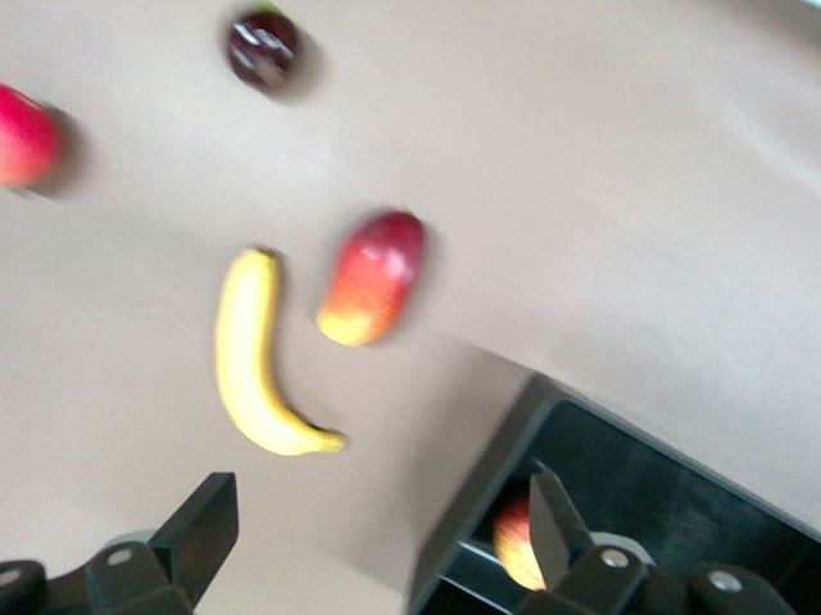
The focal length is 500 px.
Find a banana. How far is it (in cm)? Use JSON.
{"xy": [252, 400], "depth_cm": 42.7}
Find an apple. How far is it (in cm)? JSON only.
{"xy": [30, 133], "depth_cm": 39.7}
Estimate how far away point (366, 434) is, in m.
0.465
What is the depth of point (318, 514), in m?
0.480
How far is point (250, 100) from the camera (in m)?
0.428
